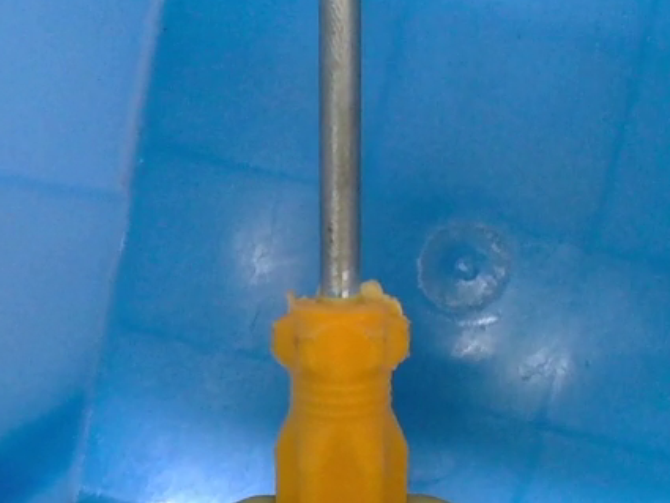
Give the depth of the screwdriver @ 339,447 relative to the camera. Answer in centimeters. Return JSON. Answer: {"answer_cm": 7.1}
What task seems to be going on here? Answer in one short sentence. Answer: The gripper seems to be picking up or placing a screwdriver in a blue plastic container.
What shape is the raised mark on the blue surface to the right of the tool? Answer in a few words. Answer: round, like a ring
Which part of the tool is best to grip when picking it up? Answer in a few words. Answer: its thick yellow-orange handle
